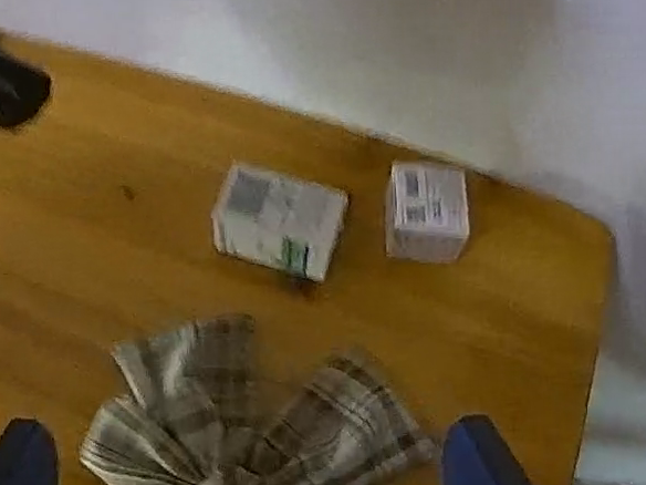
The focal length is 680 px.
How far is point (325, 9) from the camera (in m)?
0.365
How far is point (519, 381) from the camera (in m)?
0.330
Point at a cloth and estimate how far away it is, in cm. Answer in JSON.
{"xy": [177, 444], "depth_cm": 30.2}
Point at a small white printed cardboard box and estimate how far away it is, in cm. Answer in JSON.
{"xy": [270, 219], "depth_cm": 35.1}
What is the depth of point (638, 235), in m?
0.364
